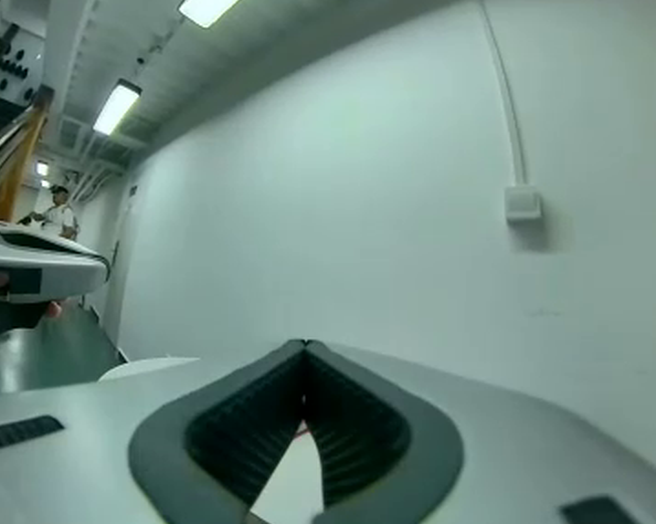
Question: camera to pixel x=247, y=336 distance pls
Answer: 1209 mm.

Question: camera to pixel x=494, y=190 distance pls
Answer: 685 mm.

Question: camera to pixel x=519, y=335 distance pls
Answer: 625 mm.

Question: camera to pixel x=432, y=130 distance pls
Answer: 797 mm.

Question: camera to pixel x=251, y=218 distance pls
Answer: 1289 mm.

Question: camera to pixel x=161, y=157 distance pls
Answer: 2302 mm.

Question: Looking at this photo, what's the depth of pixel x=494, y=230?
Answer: 682 mm.

